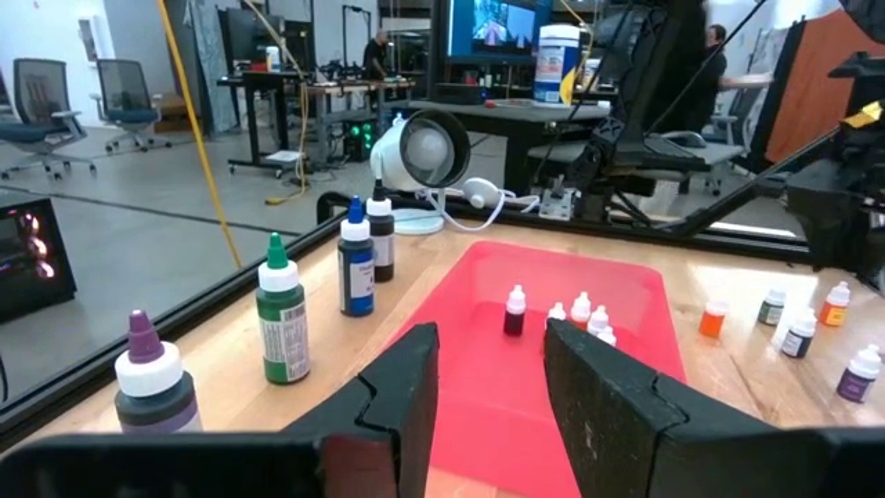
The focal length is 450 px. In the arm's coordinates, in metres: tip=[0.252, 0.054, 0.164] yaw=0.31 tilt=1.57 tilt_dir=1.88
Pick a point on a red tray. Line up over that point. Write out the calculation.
Red tray: pixel (476, 361)
Where the gripper would land: below the image
Gap right in the image ≈ 0.023 m
Gap up in the image ≈ 0.235 m
Image right, in the arm's axes = (cos(yaw), sin(yaw)) = (cos(0.31), sin(0.31)) = (0.952, 0.305)
Image up, in the arm's axes = (-sin(yaw), cos(yaw)) = (-0.305, 0.952)
Move = gap right * image right + gap up * image up = 0.023 * (0.952, 0.305) + 0.235 * (-0.305, 0.952) = (-0.050, 0.231) m
Goal = tip + move = (0.252, 0.054) + (-0.050, 0.231) = (0.202, 0.285) m
Length of the move = sqrt((-0.050)^2 + 0.231^2) = 0.236 m
Lined up before the move (within 0.02 m)? 0.236 >= 0.02, so no
